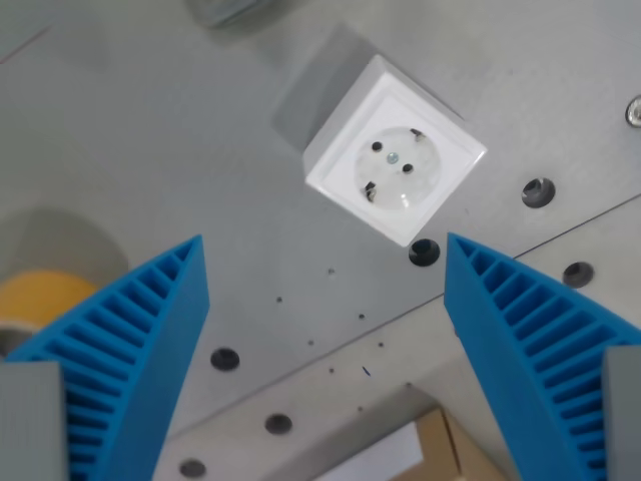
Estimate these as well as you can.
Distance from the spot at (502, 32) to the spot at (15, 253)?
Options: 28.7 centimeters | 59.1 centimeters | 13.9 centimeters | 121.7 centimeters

28.7 centimeters

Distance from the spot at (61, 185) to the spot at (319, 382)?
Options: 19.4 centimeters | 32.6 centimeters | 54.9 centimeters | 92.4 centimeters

19.4 centimeters

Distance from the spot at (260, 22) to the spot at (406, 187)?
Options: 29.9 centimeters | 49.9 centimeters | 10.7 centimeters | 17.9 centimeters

10.7 centimeters

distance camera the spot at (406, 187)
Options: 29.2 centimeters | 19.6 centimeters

29.2 centimeters

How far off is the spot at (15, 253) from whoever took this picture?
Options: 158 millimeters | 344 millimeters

344 millimeters

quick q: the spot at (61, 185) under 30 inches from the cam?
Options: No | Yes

Yes

